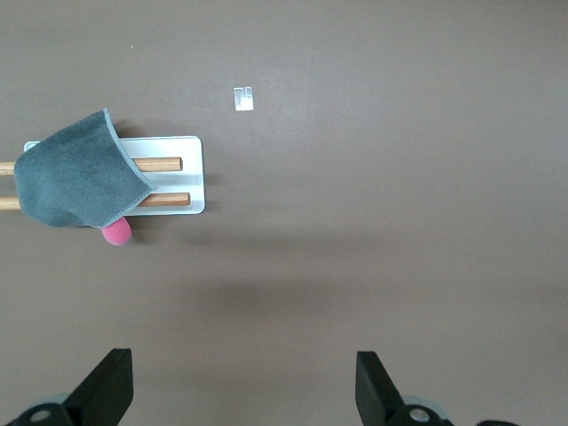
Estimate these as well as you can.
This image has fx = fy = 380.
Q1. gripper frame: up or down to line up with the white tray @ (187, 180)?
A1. up

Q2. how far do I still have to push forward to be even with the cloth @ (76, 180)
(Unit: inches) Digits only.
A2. 9.1

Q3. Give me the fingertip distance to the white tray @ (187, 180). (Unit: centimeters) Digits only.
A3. 39.0

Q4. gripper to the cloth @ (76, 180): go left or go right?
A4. left

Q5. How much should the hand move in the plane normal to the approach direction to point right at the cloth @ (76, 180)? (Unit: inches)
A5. 7.4 left, 3.0 up

